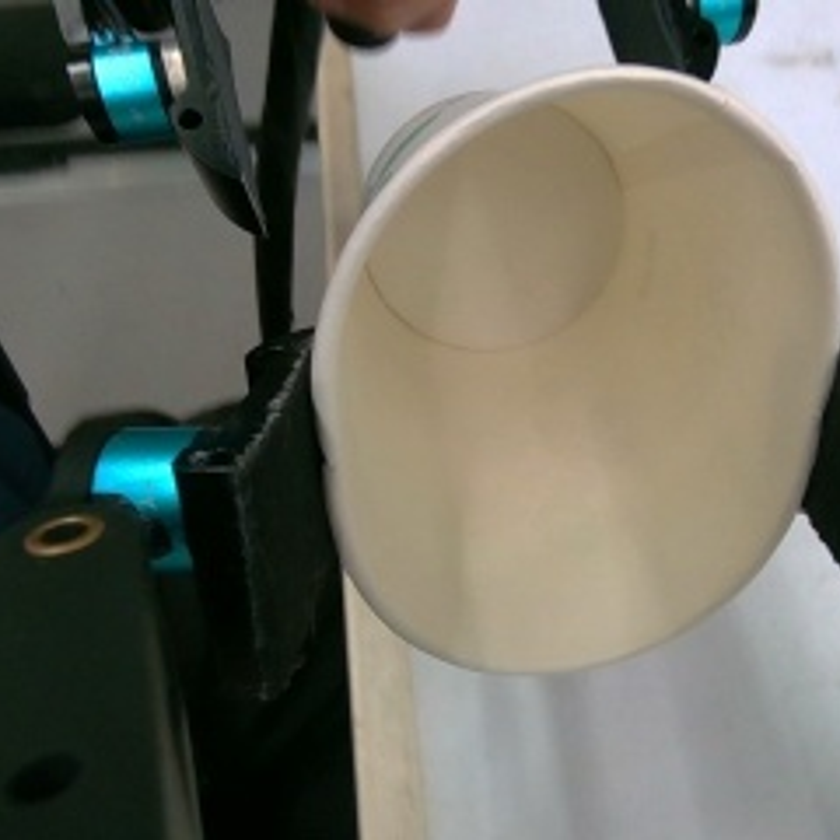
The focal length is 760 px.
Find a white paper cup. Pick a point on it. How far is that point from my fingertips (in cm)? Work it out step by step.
Where the fingertips would meet: at (570, 463), depth ≈ 11.2 cm
White paper cup: at (579, 330), depth ≈ 14.3 cm
Ahead = object depth - fingertip depth = 14.3 - 11.2 = 3.1 cm
Right of the fingertips ≈ 0.4 cm
Down from the fingertips ≈ -2.3 cm
Distance = √(ahead² + right² + down²) = √(3.1² + 0.4² + (-2.3)²) = 3.9 cm
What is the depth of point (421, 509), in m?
0.107
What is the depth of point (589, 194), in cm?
12.5
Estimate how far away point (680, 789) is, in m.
0.191
